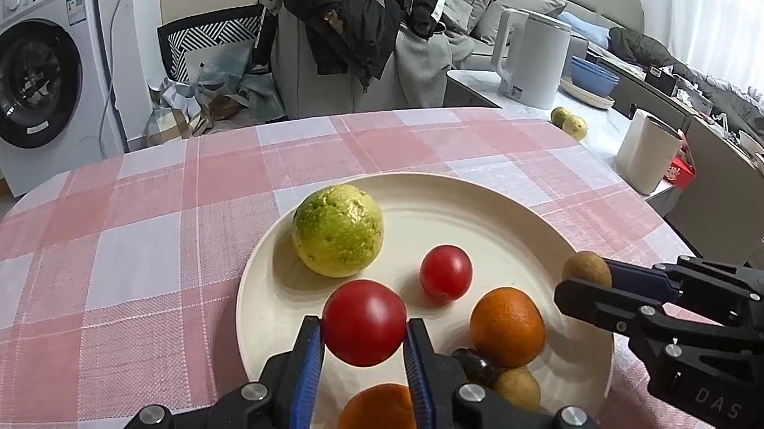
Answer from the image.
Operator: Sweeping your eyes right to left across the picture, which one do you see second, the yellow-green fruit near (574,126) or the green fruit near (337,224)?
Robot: The green fruit.
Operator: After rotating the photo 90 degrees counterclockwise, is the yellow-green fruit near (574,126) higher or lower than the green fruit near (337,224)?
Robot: Higher.
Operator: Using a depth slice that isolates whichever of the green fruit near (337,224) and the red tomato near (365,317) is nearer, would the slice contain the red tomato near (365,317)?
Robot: Yes.
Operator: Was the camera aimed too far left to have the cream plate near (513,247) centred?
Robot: Yes.
